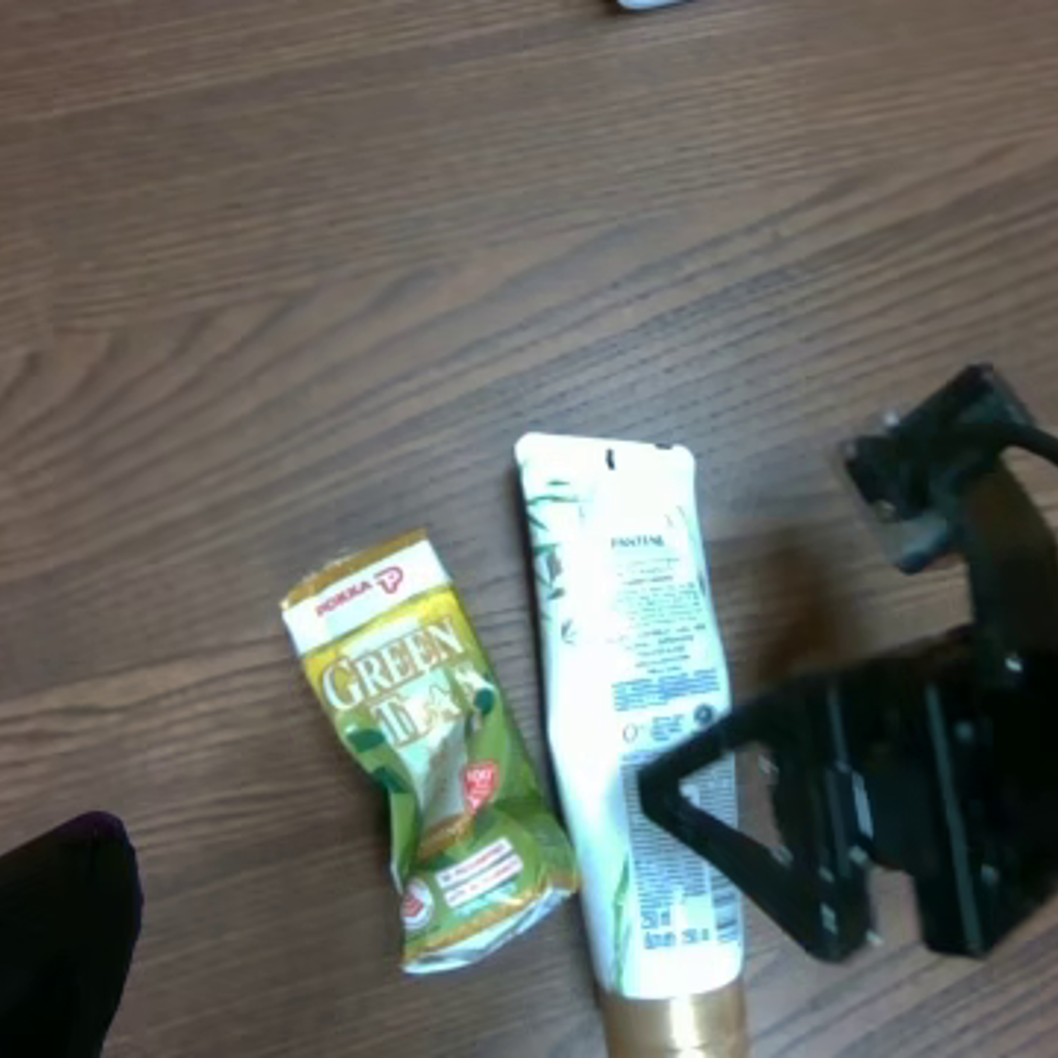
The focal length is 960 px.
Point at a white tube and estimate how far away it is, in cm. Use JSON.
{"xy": [621, 571], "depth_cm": 32.3}
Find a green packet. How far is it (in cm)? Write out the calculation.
Position in the image: (398, 671)
Endpoints: (364, 553), (500, 944)
Size in pixels = √((500 − 364)² + (944 − 553)²) = 414 px
True size ≈ 12.7 cm
Distance from the camera = focal length × true size ÷ size in pixels = 960 × 12.7 ÷ 414 = 29.4 cm
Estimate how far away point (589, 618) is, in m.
0.32
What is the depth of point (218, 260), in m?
0.36
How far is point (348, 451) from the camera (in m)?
0.35
